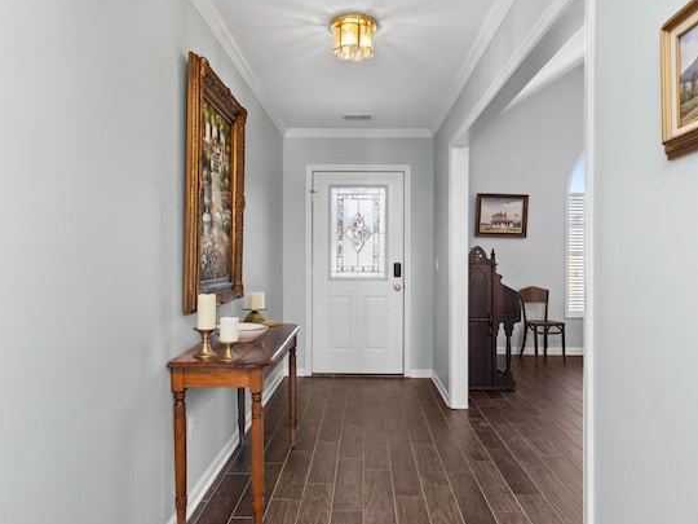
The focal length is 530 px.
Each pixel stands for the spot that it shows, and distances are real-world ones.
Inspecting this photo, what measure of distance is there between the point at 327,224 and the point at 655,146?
4118 mm

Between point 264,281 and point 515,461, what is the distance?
2321mm

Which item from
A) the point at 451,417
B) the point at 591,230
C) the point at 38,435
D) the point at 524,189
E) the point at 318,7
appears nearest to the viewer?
the point at 38,435

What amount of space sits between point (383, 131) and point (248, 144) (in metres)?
1.82

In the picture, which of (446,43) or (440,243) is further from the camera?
(440,243)

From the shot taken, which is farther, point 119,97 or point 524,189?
point 524,189

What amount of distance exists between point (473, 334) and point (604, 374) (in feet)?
10.4

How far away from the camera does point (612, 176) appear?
1.54m

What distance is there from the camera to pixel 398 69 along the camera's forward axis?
3583 mm

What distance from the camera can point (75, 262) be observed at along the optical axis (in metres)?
1.53

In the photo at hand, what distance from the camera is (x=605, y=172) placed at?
158 cm

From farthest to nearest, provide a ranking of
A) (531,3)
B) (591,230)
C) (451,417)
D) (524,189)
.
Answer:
(524,189), (451,417), (531,3), (591,230)

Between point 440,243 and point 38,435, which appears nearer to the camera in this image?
point 38,435

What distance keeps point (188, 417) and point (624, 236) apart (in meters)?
2.01

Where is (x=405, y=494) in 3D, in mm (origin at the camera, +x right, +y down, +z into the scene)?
(283, 1168, 2656)

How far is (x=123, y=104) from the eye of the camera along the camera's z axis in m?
1.82

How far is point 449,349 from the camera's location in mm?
4308

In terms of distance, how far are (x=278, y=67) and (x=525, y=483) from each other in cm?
296

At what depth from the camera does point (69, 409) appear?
1502 mm

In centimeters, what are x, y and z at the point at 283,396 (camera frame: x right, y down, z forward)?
(-56, 116, 460)

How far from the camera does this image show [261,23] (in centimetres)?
292

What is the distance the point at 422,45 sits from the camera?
3.20 m

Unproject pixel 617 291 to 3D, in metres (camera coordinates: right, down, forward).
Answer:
(0.77, 0.09, 1.51)
